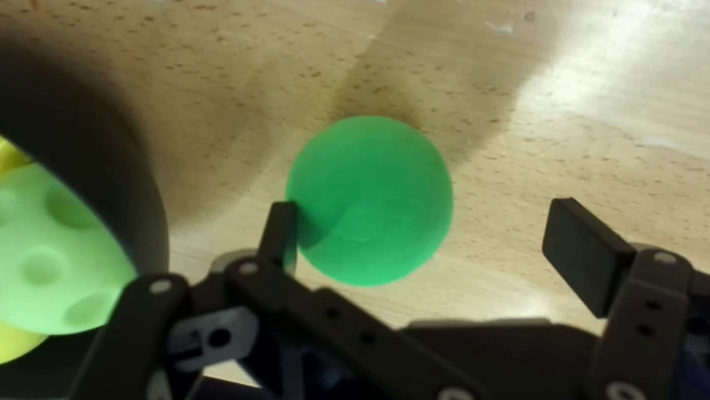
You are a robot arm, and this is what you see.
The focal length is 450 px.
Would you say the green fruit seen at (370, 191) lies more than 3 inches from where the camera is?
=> Yes.
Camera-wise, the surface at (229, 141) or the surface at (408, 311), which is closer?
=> surface at (229, 141)
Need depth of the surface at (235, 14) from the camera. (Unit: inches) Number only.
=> 6.6
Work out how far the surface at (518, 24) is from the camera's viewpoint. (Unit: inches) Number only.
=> 6.3
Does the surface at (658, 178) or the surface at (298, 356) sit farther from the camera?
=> surface at (658, 178)
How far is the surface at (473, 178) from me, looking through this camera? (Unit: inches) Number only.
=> 7.9
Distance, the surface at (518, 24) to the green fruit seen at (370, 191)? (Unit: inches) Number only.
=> 3.2
